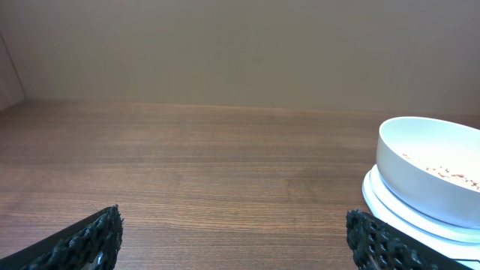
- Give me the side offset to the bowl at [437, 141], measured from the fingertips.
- Something like 28.5 centimetres right.
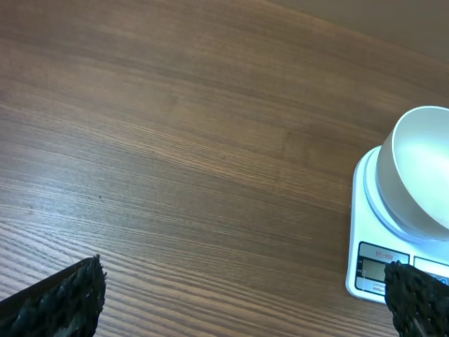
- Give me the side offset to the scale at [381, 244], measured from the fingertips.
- Something like 15.4 centimetres right.
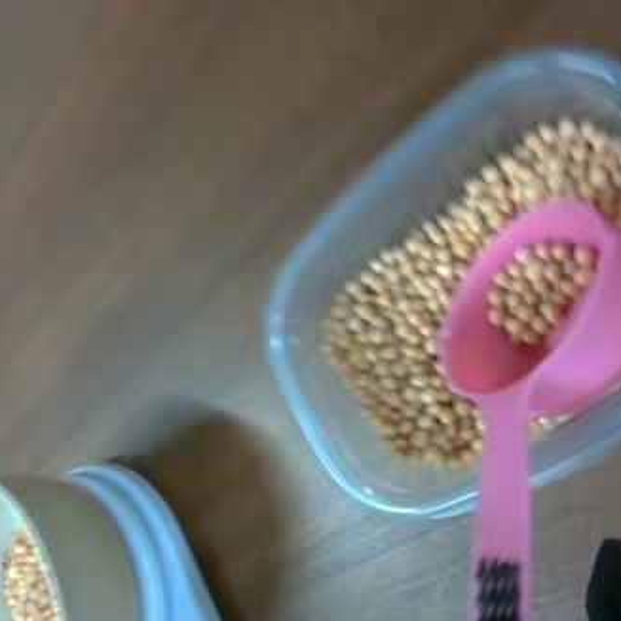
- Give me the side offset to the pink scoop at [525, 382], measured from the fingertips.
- Something like 6.9 centimetres right.
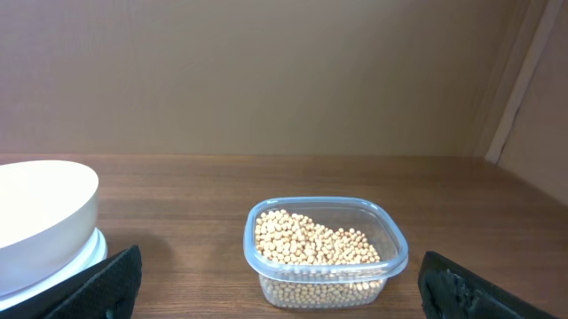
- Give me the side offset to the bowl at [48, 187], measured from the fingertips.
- Something like 27.9 centimetres left.
